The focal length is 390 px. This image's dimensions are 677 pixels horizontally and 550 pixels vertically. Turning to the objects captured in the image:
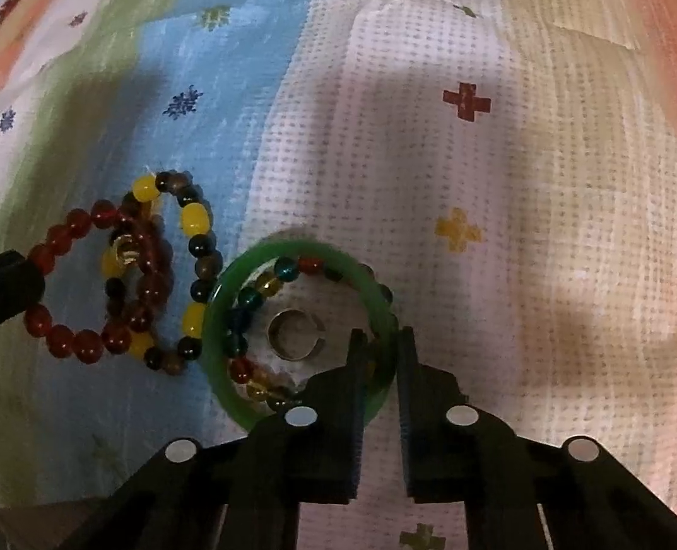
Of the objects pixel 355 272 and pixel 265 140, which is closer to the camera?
pixel 355 272

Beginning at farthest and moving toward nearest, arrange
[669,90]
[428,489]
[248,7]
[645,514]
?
[248,7] > [669,90] > [428,489] > [645,514]

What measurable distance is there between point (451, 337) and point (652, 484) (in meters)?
0.106

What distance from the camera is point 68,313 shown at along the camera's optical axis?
159 millimetres

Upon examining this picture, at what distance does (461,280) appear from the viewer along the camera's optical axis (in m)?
0.126

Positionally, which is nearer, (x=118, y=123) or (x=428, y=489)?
(x=428, y=489)

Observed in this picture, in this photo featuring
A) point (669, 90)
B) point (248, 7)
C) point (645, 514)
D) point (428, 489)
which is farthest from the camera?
point (248, 7)

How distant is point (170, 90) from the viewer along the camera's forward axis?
0.576 ft

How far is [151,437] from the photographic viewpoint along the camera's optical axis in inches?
5.56

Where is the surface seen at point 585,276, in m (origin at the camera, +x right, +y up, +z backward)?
(0.087, -0.002, -0.118)

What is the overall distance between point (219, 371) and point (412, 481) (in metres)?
0.091

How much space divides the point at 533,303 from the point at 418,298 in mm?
40

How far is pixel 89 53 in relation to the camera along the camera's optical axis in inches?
7.95

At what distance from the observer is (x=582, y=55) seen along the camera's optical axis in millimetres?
133

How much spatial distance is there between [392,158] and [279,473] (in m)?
0.115

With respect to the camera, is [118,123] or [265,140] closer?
[265,140]

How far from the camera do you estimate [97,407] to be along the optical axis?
14.8 cm

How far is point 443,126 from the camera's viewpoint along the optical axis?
139 mm

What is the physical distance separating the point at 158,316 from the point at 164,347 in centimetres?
1.3

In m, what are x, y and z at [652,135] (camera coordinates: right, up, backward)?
(0.135, 0.060, -0.120)

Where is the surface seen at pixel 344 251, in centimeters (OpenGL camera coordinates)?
(0.2, 0.8, -13.8)

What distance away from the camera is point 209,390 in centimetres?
14.0

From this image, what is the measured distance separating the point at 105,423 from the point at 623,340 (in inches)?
8.59
